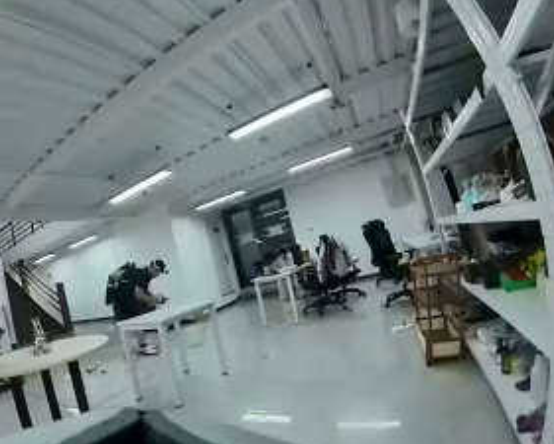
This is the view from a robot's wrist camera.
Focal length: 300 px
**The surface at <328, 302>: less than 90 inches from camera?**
no

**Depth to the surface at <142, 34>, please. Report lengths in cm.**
197.9

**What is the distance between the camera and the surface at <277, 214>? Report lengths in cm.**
563.1

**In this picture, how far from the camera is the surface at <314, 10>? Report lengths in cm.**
252.8

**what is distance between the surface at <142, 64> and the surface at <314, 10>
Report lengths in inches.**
61.2

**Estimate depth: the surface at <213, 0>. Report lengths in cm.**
198.7

